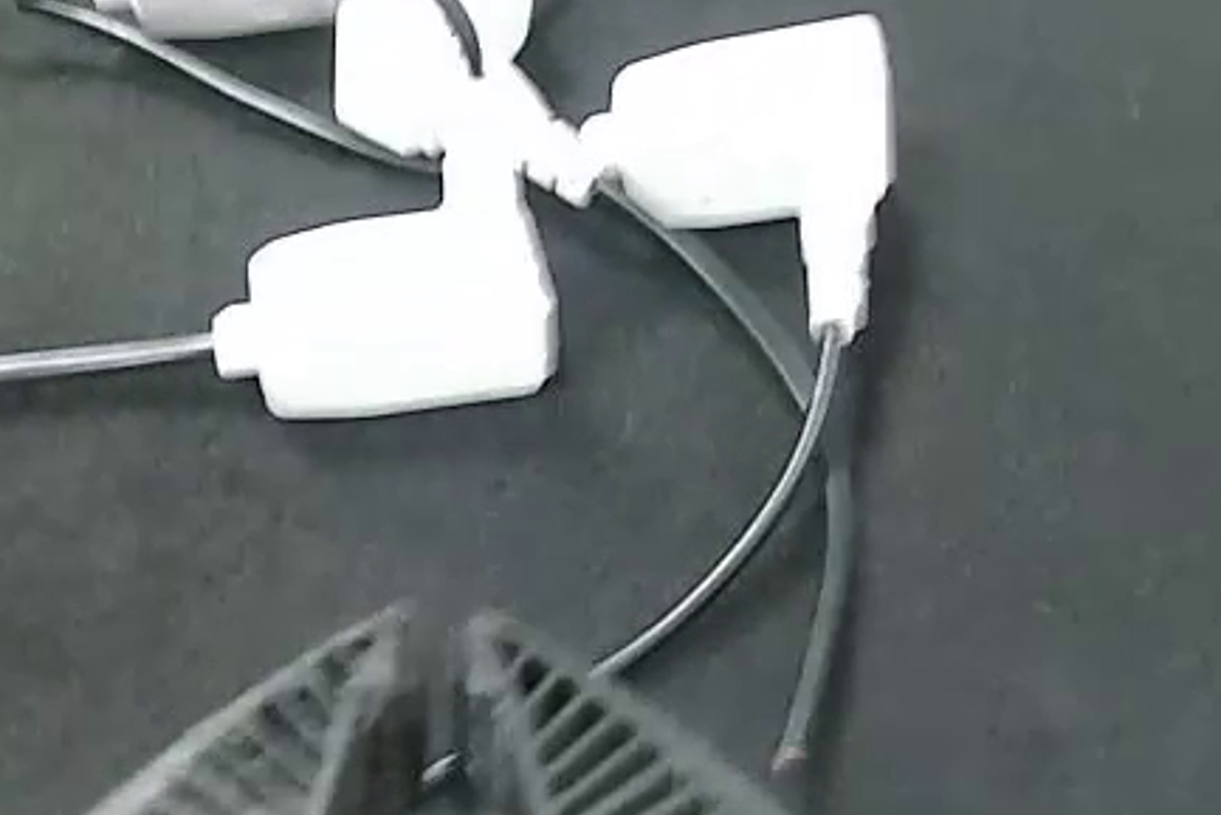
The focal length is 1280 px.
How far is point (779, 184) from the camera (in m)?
0.226
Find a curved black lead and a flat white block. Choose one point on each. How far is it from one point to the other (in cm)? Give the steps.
Curved black lead: pixel (765, 503), depth ≈ 19.8 cm
Flat white block: pixel (396, 317), depth ≈ 20.5 cm
Difference across the image ≈ 6.5 cm
Depth difference = 20.5 − 19.8 = 0.7 cm
Straight-line distance = √(difference across the image² + depth difference²) = √(6.5² + 0.7²) = 6.5 cm
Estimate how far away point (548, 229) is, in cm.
23.1
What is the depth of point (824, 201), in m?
0.215
